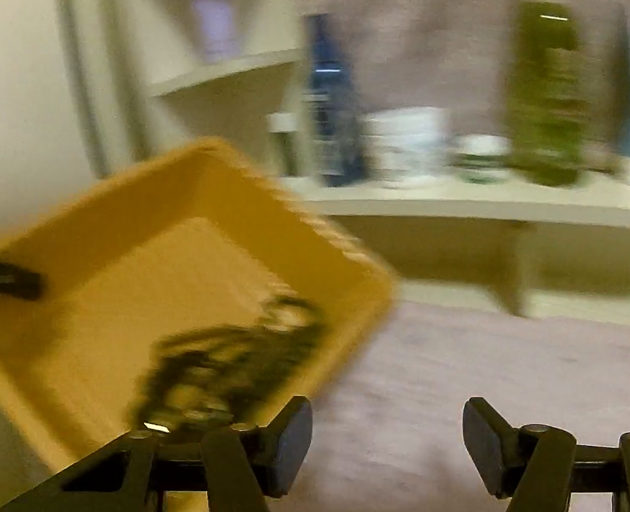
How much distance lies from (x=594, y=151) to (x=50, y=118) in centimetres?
61.4

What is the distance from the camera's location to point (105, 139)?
57.5cm

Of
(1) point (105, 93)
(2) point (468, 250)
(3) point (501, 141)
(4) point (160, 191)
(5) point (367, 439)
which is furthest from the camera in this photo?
(1) point (105, 93)

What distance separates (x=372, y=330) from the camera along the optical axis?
0.336m

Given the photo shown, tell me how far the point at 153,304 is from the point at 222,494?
289mm

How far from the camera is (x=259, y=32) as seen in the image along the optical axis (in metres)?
0.440

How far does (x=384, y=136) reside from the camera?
1.141 ft

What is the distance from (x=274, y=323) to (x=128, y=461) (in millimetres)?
288

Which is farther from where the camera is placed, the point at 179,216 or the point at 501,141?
the point at 179,216

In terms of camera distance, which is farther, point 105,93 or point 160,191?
point 105,93

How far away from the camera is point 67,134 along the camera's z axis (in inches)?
21.68

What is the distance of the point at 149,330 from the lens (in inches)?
12.63

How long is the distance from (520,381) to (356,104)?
0.850ft

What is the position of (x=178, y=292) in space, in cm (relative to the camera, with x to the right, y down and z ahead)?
(-10.7, 2.6, 35.3)

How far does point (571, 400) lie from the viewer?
0.236 m

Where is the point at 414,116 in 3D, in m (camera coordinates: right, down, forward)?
(0.072, -0.106, 0.336)

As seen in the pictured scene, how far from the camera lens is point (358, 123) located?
38.6 cm

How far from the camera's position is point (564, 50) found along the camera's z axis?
26.1cm

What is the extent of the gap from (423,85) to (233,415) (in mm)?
292

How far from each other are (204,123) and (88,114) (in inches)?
8.65

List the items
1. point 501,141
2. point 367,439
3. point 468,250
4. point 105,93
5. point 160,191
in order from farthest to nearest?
point 105,93 > point 468,250 > point 160,191 > point 501,141 > point 367,439

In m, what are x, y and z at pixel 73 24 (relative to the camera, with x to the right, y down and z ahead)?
(-0.341, -0.318, 0.522)

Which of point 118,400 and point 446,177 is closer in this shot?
point 118,400
